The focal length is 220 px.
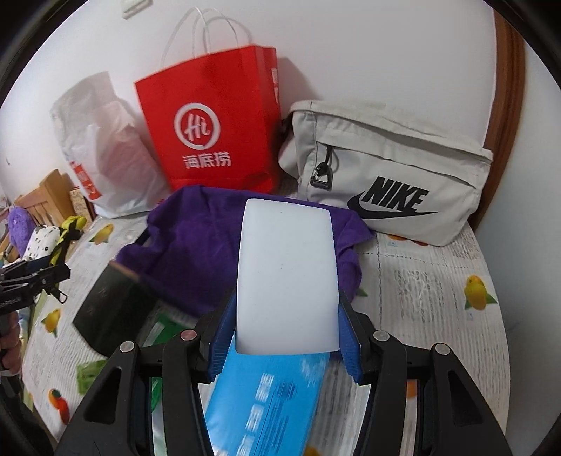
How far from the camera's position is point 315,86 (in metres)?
0.330

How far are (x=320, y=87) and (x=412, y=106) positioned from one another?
7.46 inches

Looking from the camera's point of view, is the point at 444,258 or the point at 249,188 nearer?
the point at 444,258

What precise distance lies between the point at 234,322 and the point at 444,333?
0.266 meters

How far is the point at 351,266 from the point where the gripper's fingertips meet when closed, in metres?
0.141

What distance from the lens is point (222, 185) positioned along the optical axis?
38.1 cm

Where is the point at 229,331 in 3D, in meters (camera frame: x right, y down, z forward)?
(-0.025, 0.042, 0.090)

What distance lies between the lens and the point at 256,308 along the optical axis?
0.325 feet

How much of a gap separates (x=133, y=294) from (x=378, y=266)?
332mm

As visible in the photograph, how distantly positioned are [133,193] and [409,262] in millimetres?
519

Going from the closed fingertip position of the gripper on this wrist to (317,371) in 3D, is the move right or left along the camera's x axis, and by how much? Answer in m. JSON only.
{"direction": "right", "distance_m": 0.026}

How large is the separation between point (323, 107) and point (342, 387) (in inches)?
13.30

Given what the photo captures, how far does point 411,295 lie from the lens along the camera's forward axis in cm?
24.7

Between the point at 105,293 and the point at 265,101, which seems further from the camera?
the point at 265,101

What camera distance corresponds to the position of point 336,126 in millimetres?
257

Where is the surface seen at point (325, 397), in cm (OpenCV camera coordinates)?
(4.2, 16.4, 17.6)

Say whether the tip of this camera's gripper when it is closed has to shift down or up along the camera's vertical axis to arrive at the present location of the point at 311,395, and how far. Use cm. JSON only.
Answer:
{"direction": "down", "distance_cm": 8.7}

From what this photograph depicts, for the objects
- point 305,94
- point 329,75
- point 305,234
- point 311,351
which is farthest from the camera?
point 305,94

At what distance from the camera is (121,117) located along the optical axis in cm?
28.3

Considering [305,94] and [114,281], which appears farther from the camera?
[305,94]

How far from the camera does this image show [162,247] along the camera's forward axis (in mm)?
319

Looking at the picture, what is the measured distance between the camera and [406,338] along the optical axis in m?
0.209

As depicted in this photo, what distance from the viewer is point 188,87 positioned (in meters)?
0.246

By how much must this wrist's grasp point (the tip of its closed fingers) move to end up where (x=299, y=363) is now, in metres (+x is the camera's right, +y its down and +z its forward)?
(0.011, 0.065, 0.026)

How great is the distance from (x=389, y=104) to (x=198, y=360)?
0.465 metres

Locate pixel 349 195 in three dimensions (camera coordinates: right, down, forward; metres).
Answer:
(0.092, -0.061, 0.297)

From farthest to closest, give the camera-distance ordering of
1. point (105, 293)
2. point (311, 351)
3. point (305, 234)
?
point (105, 293)
point (305, 234)
point (311, 351)
